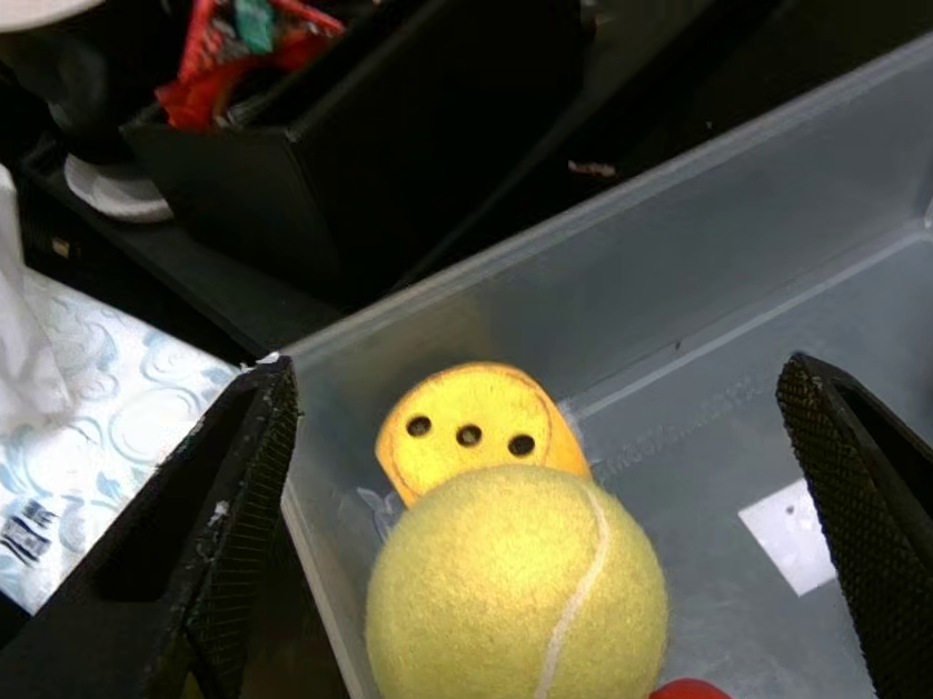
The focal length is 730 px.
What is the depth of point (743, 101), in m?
0.352
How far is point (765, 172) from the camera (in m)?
0.240
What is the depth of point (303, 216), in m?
0.272
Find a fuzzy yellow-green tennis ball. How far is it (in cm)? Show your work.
Position in the image: (506, 635)
Opposite edges: (367, 611), (665, 632)
Span in the image = sqrt((665 - 367)^2 + (632 - 611)^2) = 299 px
Physical span ≈ 6.7 cm
Distance from the camera = focal length * physical span / span in the image = 730 * 6.7 / 299 = 16.4 cm
